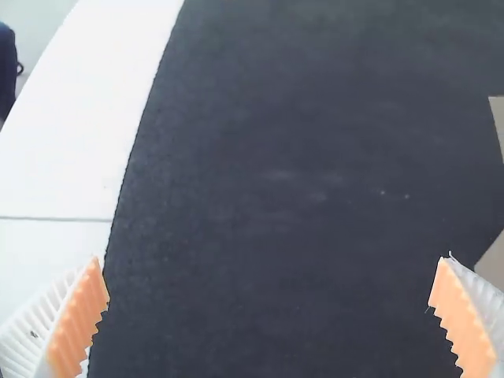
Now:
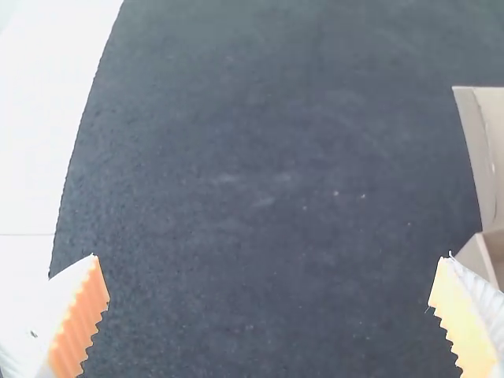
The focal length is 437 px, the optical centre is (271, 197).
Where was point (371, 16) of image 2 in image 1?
[413, 32]
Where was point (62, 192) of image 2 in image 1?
[122, 182]
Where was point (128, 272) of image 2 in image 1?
[186, 255]
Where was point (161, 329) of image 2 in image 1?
[214, 307]
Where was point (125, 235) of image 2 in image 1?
[184, 222]
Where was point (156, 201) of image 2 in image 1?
[214, 192]
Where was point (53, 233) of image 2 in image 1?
[112, 219]
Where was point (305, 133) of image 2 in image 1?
[351, 138]
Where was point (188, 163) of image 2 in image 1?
[245, 160]
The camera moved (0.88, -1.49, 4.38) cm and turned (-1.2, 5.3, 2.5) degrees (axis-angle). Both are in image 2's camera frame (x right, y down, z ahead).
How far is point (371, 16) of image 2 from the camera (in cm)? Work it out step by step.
Match in image 1: (413, 32)
Lens distortion: too large to triangulate
Depth ~ 59.3 cm
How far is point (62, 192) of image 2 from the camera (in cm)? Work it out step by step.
Match in image 1: (122, 182)
Lens distortion: too large to triangulate
Depth ~ 42.6 cm
